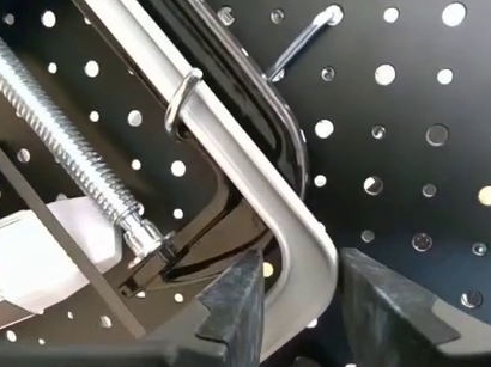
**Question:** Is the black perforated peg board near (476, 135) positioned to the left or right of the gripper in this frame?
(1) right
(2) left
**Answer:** (1)

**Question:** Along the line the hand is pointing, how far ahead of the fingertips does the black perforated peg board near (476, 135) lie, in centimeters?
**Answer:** 2.3 centimeters

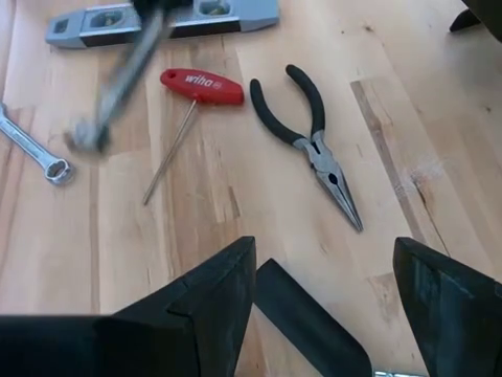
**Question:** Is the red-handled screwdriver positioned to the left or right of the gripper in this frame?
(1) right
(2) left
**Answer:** (2)

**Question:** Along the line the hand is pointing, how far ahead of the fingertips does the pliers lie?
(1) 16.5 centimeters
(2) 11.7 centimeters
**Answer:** (1)

